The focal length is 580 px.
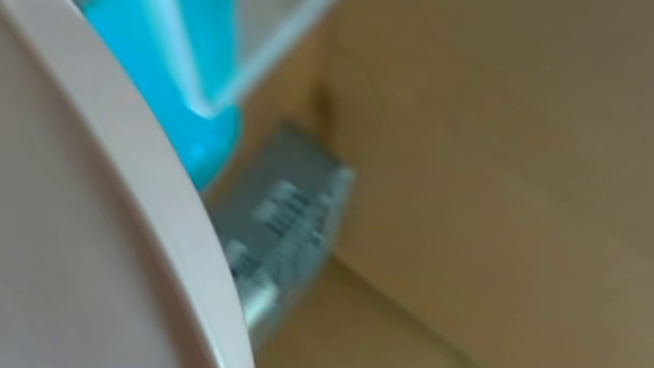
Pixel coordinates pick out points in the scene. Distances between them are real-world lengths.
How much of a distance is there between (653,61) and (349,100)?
367mm

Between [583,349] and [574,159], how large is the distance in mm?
411

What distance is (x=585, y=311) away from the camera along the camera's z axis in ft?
2.59

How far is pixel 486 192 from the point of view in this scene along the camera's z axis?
2.353 feet

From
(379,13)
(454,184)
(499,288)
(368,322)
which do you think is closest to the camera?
(379,13)

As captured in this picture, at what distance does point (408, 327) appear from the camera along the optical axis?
1.27 m

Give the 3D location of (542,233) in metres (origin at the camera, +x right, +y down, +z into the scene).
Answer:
(0.248, 0.059, 0.711)

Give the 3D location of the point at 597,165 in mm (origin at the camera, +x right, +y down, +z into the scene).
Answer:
(245, -15, 568)

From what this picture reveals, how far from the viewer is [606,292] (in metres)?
0.72

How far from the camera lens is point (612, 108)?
0.51 meters

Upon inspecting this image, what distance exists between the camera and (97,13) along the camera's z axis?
0.30 m

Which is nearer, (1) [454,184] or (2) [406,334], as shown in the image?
(1) [454,184]

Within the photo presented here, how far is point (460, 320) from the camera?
110.9cm

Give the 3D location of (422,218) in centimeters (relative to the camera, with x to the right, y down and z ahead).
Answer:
(13.7, 5.3, 87.6)

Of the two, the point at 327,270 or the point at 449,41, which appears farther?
the point at 327,270

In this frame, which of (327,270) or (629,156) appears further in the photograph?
(327,270)

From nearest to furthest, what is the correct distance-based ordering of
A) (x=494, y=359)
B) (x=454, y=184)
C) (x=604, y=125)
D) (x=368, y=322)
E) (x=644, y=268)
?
(x=604, y=125), (x=644, y=268), (x=454, y=184), (x=494, y=359), (x=368, y=322)

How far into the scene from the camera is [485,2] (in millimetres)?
507

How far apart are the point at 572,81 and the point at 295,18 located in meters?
0.32

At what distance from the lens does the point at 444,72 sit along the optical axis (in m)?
0.61

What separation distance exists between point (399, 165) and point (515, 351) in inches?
18.32

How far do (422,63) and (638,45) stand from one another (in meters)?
0.20

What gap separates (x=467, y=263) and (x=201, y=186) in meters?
0.48
